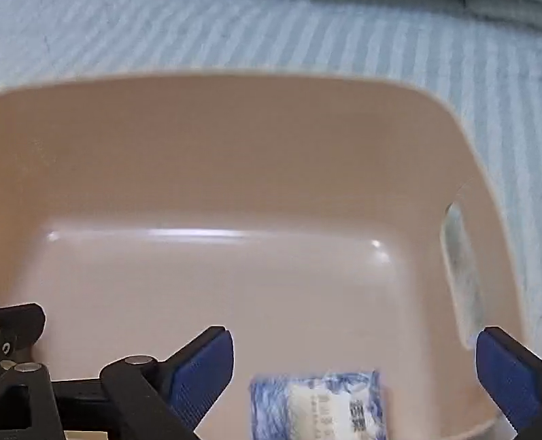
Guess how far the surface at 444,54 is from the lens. Maybe 0.493 m.
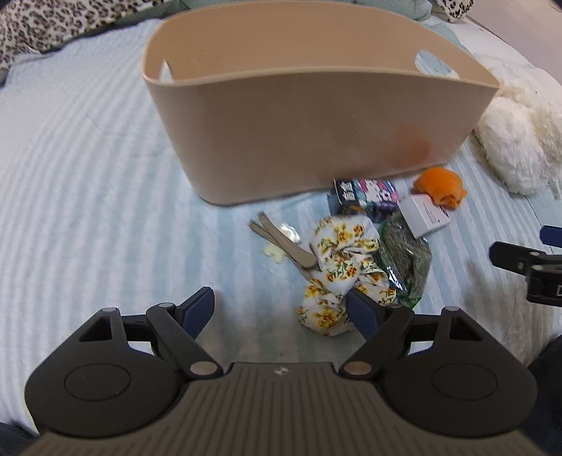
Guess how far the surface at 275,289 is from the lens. Maybe 0.174 m.
